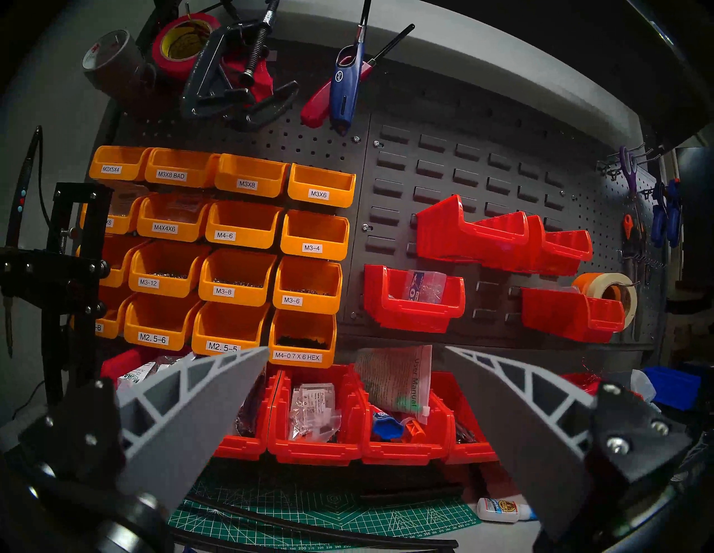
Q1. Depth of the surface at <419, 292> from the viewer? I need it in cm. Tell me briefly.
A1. Its depth is about 37.0 cm.

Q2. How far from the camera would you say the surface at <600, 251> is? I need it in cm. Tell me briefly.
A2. Maybe 54.8 cm.

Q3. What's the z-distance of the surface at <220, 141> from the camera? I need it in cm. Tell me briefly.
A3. 42.5 cm or so.

